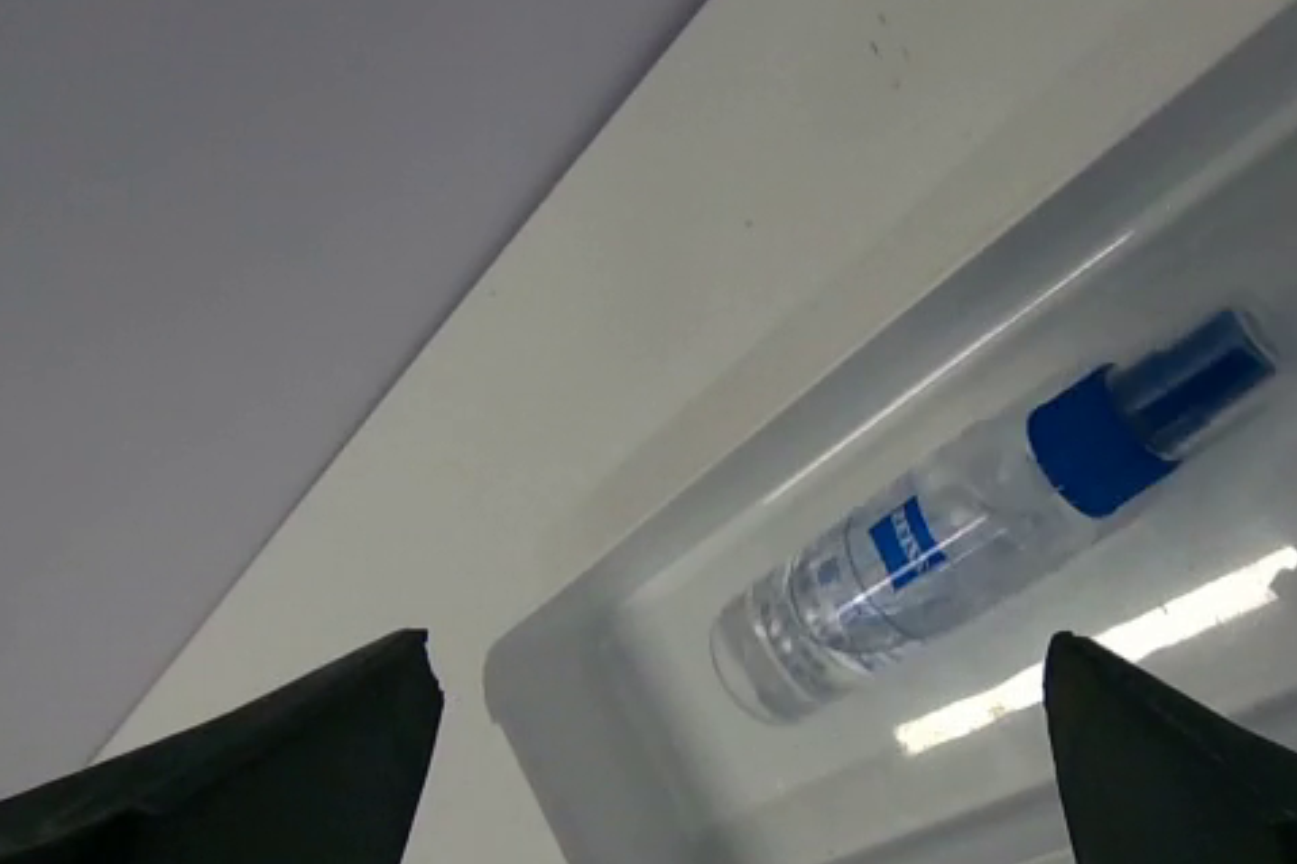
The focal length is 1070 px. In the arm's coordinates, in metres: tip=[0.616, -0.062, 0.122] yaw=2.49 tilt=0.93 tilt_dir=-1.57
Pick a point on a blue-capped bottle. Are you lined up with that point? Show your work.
Blue-capped bottle: pixel (897, 556)
Where the gripper would land if lowered straight down: (1002, 565)
Offset right in the picture ≈ -0.018 m
Offset up in the picture ≈ 0.000 m
Picture right, in the arm's axes = (cos(yaw), sin(yaw)) = (cos(2.49), sin(2.49)) = (-0.795, 0.606)
Picture up, in the arm's axes = (-sin(yaw), cos(yaw)) = (-0.606, -0.795)
Move = offset right × picture right + offset up × picture up = -0.018 × (-0.795, 0.606) + 0.000 × (-0.606, -0.795) = (0.014, -0.011) m
Goal = tip + move = (0.616, -0.062) + (0.014, -0.011) = (0.630, -0.073) m
Length of the move = √(0.014² + (-0.011)²) = 0.018 m
Lined up (within 0.02 m)? 0.018 < 0.02, so yes
